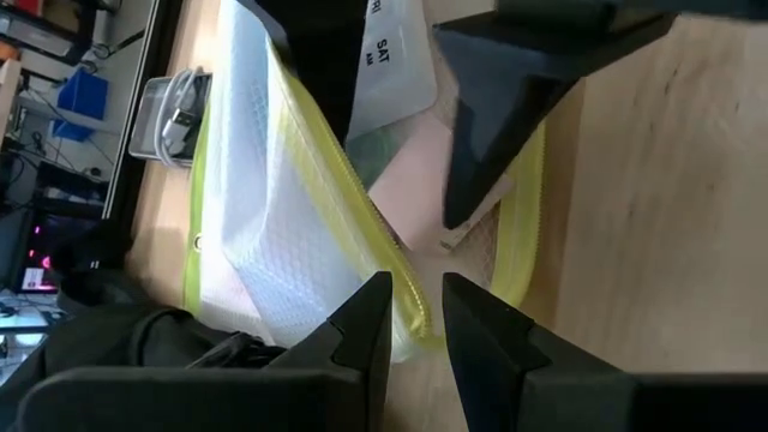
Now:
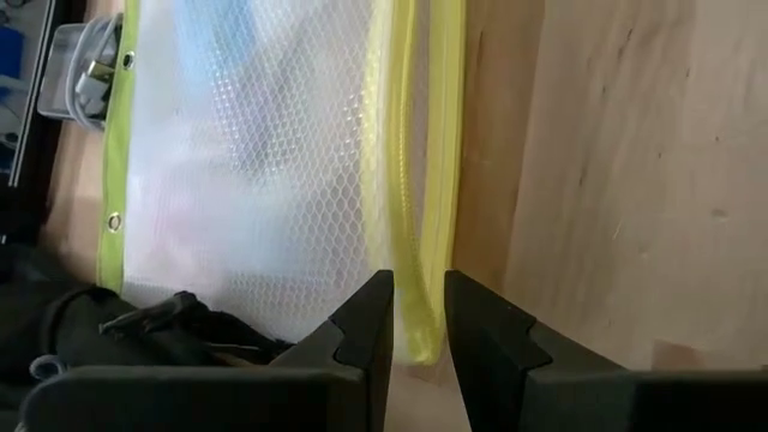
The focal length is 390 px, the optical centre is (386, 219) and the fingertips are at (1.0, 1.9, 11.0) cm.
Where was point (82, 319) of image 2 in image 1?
[165, 337]
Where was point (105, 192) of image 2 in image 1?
[191, 216]
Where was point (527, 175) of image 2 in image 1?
[576, 208]
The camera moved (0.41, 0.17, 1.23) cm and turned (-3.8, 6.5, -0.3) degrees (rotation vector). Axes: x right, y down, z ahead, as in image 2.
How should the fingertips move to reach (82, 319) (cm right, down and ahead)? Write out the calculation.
In image 1: (165, 337)
Lens distortion: small
With the camera's turn undone = (165, 337) rotated by (3.8, -6.5, 0.3) degrees = (107, 316)
Shift in x = 107 - 82 = 25 px
Pixels from centre = 107 - 386 = -279 px
Depth = (focal length * move right - pixels from centre * move ahead) / shift = (390 * 0.41 - (-279) * 1.23) / 25 = (159.9 - (-343.17)) / 25 = 503.07 / 25 = 20.1 cm
Right of the camera ≈ -15.9 cm
Down from the camera ≈ 5.3 cm
Offset = (right, down, depth) - fingertips = (-15.9, 5.3, 20.1) - (1.0, 1.9, 11.0) = (-16.9, 3.4, 9.1) cm
Between the fingers? no
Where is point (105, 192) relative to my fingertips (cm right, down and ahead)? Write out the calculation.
In image 1: (191, 216)
Lens distortion: small, but there's too little parallax to triangulate reliably
Estimated depth ≈ 25.4 cm
Right of the camera ≈ -18.6 cm
Down from the camera ≈ -1.8 cm
Offset = (right, down, depth) - fingertips = (-18.6, -1.8, 25.4) - (1.0, 1.9, 11.0) = (-19.6, -3.7, 14.4) cm
Between the fingers? no
